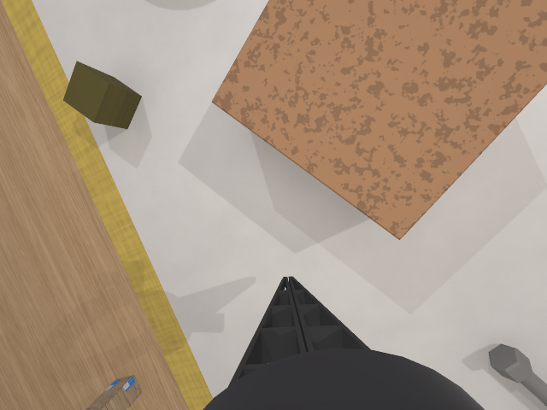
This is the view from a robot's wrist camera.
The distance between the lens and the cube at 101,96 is 18.1 centimeters.
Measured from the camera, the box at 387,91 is 11.1 centimeters away.
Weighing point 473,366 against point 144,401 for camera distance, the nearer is point 473,366.
